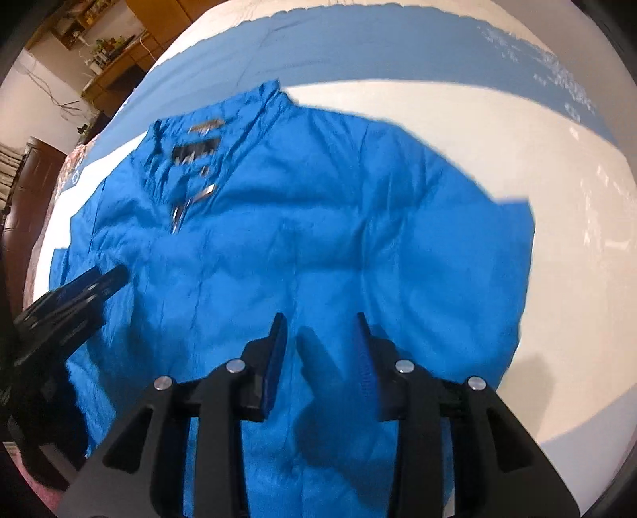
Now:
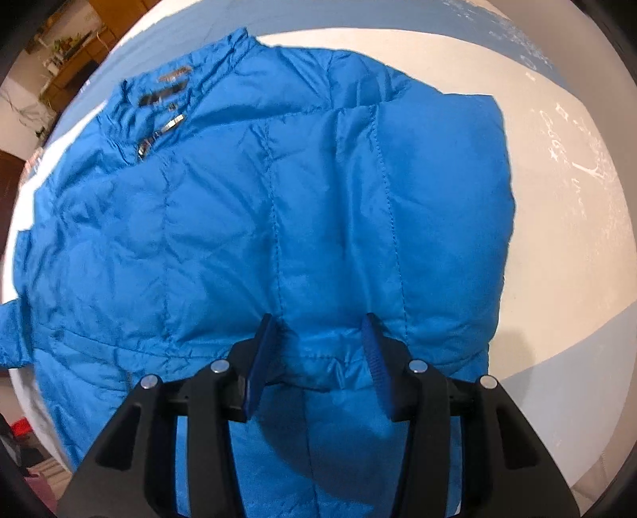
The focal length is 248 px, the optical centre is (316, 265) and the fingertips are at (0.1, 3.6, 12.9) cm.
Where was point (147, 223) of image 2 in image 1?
[182, 305]
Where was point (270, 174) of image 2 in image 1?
[296, 287]
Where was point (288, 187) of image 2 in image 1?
[310, 304]
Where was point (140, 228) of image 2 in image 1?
[175, 308]
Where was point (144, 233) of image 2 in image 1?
[179, 313]
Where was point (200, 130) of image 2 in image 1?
[231, 208]
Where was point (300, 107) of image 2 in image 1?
[329, 202]
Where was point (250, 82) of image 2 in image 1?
[280, 159]
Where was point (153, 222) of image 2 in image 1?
[187, 305]
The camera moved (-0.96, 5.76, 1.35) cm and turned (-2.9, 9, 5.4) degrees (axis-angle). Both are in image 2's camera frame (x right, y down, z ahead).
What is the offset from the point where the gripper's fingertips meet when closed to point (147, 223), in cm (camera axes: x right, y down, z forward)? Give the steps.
Match in image 1: (182, 305)
Lens distortion: too large to triangulate
Depth by eye: about 14.0 cm
Right of the camera: about -11.7 cm
Down from the camera: about -2.9 cm
Offset = (right, down, depth) - fingertips = (-11.7, -2.9, 14.0) - (0.1, 3.6, 12.9) = (-11.8, -6.5, 1.1) cm
Between the fingers? no
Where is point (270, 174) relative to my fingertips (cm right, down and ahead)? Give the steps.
Match in image 1: (296, 287)
Lens distortion: small
With the camera's turn undone = (296, 287) rotated by (2.9, -9, -5.4) degrees = (258, 278)
Shift in y = 278 - 174 = 104 px
Pixels from centre = 278 - 265 = 13 px
Depth = (focal length * move down - pixels from centre * move ahead) / shift = (248 * 5.76 - 13 * 1.35) / 104 = (1428.48 - 17.55) / 104 = 1410.93 / 104 = 13.6 cm
Right of the camera: about -2.7 cm
Down from the camera: about -5.3 cm
Offset = (right, down, depth) - fingertips = (-2.7, -5.3, 13.6) - (0.1, 3.6, 12.9) = (-2.8, -8.9, 0.7) cm
Between the fingers? no
